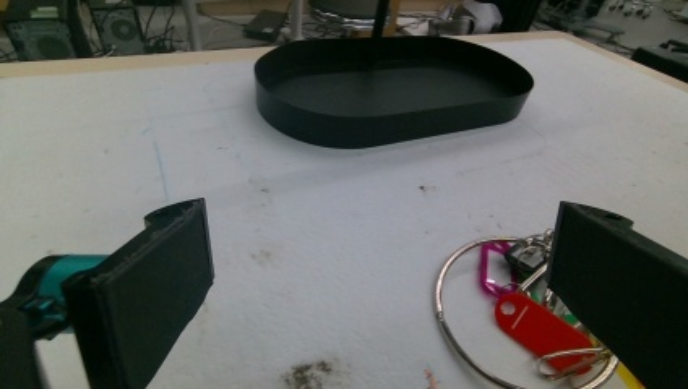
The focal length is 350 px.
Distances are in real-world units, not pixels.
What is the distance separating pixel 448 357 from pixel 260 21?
7.733 ft

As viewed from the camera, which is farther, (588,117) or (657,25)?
(657,25)

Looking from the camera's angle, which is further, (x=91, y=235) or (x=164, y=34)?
(x=164, y=34)

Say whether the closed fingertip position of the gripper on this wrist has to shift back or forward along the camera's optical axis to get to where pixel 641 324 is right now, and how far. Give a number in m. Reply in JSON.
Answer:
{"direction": "back", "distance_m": 0.045}

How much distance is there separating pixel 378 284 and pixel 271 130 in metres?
0.164

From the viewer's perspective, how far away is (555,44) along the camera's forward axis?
0.569 metres

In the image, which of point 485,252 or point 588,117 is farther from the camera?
point 588,117

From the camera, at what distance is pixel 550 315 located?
0.177 meters

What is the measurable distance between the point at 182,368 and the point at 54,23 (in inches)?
55.35

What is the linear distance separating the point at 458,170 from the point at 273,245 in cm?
16.2

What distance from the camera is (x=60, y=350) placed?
5.94 inches

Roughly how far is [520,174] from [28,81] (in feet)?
1.407

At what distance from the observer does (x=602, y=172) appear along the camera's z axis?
30.9 centimetres

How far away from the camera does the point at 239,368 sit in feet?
0.512

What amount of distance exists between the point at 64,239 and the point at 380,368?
18.4 centimetres

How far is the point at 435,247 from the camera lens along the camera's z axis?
0.222 meters

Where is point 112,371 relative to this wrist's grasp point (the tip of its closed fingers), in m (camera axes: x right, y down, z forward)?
(-0.046, 0.021, -0.058)

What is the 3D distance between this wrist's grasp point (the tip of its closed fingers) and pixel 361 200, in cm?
13.2

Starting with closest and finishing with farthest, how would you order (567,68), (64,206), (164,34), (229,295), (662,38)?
(229,295) < (64,206) < (567,68) < (164,34) < (662,38)

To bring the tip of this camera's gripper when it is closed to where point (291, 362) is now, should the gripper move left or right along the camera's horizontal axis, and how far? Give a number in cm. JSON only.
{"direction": "left", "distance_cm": 3.4}

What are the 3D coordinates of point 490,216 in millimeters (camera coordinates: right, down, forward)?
(104, 15, 249)

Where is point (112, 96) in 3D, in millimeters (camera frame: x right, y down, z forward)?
(-201, -86, 304)

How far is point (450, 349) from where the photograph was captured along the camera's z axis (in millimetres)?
174

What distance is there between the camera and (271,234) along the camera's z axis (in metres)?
0.214

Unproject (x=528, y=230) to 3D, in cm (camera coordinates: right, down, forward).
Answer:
(12.7, 2.5, 24.3)

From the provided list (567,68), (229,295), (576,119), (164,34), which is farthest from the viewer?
(164,34)

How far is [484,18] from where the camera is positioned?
203.3cm
